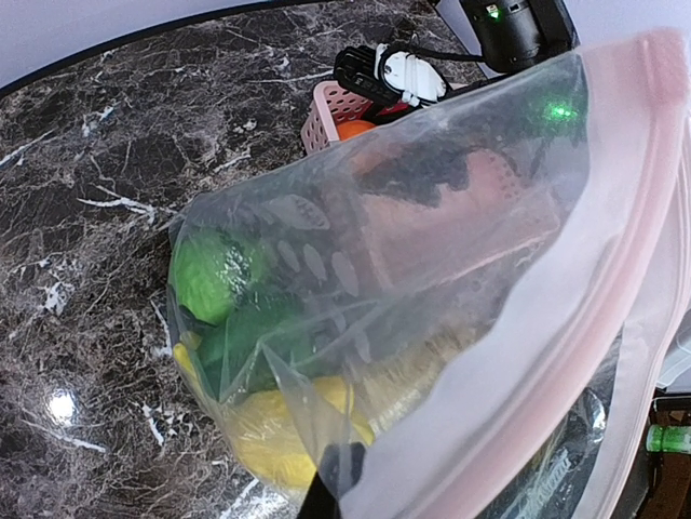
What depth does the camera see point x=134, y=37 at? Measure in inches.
13.4 in from the camera.
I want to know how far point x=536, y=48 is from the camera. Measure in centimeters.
Estimated at 19.7 cm.
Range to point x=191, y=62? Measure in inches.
14.2 in or so.
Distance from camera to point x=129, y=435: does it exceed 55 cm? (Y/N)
N.
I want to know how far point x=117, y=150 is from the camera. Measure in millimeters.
I'd say 312 mm.
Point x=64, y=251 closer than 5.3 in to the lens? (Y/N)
N.
